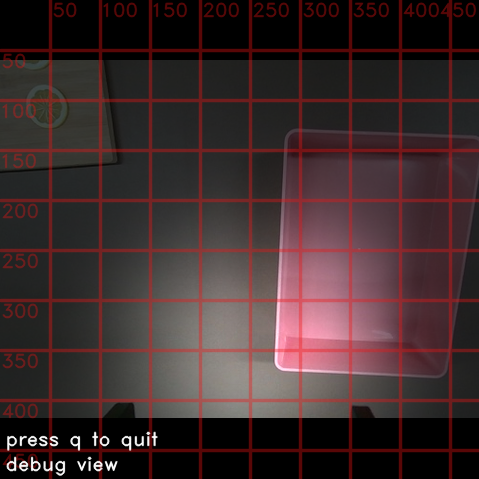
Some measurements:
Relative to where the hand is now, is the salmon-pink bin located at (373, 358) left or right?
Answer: right
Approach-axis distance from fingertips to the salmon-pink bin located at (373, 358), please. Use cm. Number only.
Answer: 37.5
